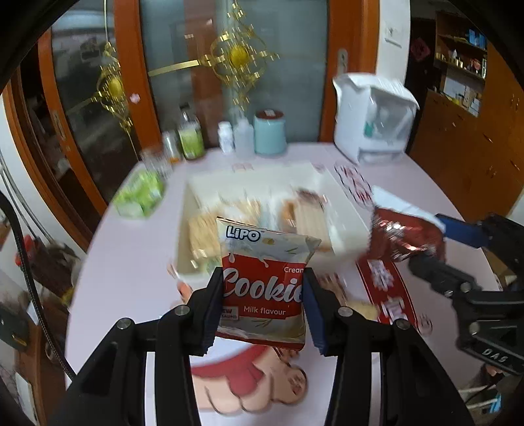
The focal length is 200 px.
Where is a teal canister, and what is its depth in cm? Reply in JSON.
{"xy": [270, 133], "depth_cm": 56.1}
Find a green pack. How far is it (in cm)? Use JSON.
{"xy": [138, 197], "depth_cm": 44.7}
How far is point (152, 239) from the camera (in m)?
0.41
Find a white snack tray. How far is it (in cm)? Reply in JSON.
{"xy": [337, 210], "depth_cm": 39.3}
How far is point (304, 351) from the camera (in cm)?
25.7
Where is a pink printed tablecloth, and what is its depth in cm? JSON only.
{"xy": [131, 262], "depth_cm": 36.6}
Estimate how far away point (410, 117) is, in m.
0.47
